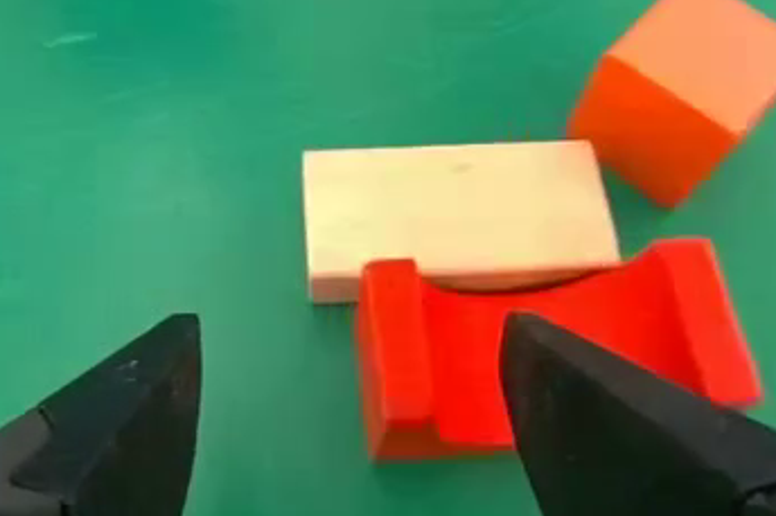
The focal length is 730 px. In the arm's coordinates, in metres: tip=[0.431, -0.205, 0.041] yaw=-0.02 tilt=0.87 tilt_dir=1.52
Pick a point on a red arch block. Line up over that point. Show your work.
Red arch block: pixel (468, 375)
Where the gripper would land: (330, 423)
Gap right in the picture ≈ 0.024 m
Gap up in the picture ≈ 0.004 m
Picture right, in the arm's axes = (cos(yaw), sin(yaw)) = (cos(-0.02), sin(-0.02)) = (1.000, -0.020)
Picture up, in the arm's axes = (-sin(yaw), cos(yaw)) = (0.020, 1.000)
Move = gap right × picture right + gap up × picture up = 0.024 × (1.000, -0.020) + 0.004 × (0.020, 1.000) = (0.024, 0.004) m
New position = tip + move = (0.431, -0.205) + (0.024, 0.004) = (0.455, -0.201) m
Length of the move = √(0.024² + 0.004²) = 0.024 m
Lined up before moving (within 0.02 m)? 0.024 ≥ 0.02, so no
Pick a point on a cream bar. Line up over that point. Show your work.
Cream bar: pixel (459, 217)
Where the gripper would land: (330, 423)
Gap right in the picture ≈ 0.025 m
Gap up in the picture ≈ 0.035 m
Picture right, in the arm's axes = (cos(yaw), sin(yaw)) = (cos(-0.02), sin(-0.02)) = (1.000, -0.020)
Picture up, in the arm's axes = (-sin(yaw), cos(yaw)) = (0.020, 1.000)
Move = gap right × picture right + gap up × picture up = 0.025 × (1.000, -0.020) + 0.035 × (0.020, 1.000) = (0.026, 0.035) m
New position = tip + move = (0.431, -0.205) + (0.026, 0.035) = (0.457, -0.170) m
Length of the move = √(0.026² + 0.035²) = 0.044 m
Lined up before moving (within 0.02 m)? 0.044 ≥ 0.02, so no
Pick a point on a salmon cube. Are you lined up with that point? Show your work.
Salmon cube: pixel (684, 89)
Where the gripper would land: (330, 423)
Gap right in the picture ≈ 0.066 m
Gap up in the picture ≈ 0.053 m
Picture right, in the arm's axes = (cos(yaw), sin(yaw)) = (cos(-0.02), sin(-0.02)) = (1.000, -0.020)
Picture up, in the arm's axes = (-sin(yaw), cos(yaw)) = (0.020, 1.000)
Move = gap right × picture right + gap up × picture up = 0.066 × (1.000, -0.020) + 0.053 × (0.020, 1.000) = (0.067, 0.052) m
New position = tip + move = (0.431, -0.205) + (0.067, 0.052) = (0.498, -0.153) m
Length of the move = √(0.067² + 0.052²) = 0.085 m
Lined up (within 0.02 m)? 0.085 ≥ 0.02, so no
